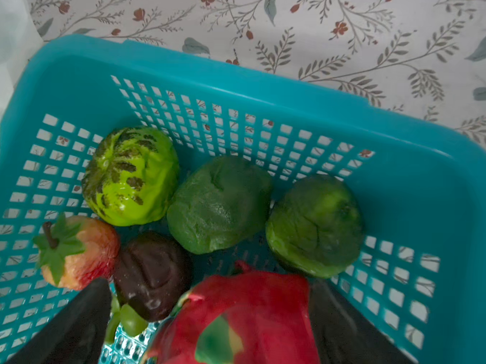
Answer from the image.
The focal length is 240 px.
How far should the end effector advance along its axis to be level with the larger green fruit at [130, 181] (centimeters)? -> 7.8
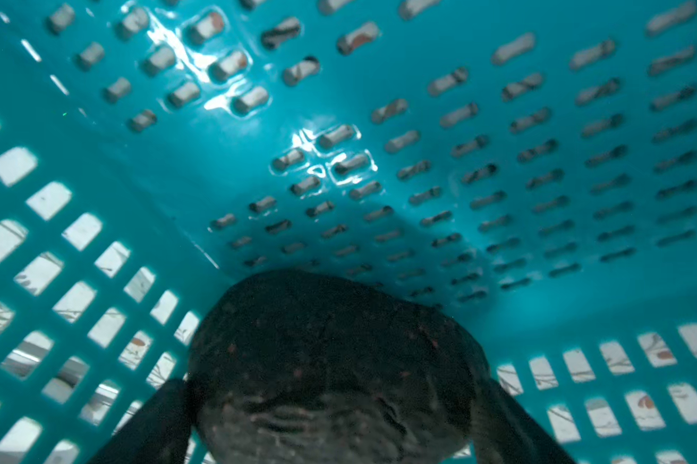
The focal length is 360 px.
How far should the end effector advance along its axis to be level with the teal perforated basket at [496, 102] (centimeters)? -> 2.9
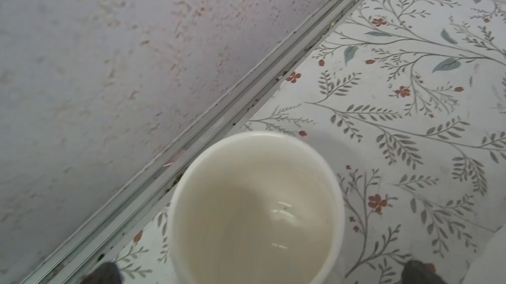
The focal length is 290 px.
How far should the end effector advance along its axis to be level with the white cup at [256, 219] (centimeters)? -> 9.1
